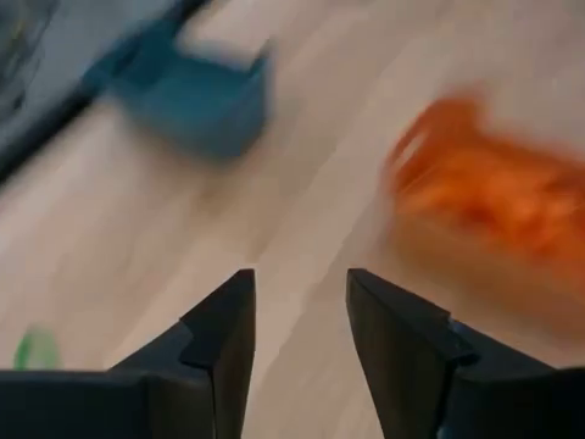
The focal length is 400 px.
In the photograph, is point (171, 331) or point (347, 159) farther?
point (347, 159)

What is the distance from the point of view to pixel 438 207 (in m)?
0.241

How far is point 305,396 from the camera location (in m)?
0.219

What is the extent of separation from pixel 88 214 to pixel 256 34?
25.6cm

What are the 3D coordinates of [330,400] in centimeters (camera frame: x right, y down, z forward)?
(2.1, 9.9, 21.6)

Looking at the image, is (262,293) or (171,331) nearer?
(171,331)

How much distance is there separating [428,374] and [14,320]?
0.295m

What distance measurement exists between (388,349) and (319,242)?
0.191m

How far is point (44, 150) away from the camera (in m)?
0.352

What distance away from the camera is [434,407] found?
0.064 metres

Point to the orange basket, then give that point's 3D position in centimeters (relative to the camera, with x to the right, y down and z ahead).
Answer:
(514, 209), at (12.5, -0.6, 23.1)

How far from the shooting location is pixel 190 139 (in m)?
0.303

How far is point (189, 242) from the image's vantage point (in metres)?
0.281

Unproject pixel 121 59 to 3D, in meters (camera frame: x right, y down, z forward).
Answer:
(-0.157, -0.147, 0.351)

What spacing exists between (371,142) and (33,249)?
0.278 m

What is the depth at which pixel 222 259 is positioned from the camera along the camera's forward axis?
27.1cm

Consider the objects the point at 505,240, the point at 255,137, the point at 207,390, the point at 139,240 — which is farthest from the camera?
the point at 255,137

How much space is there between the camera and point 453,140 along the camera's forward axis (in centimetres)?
28.1
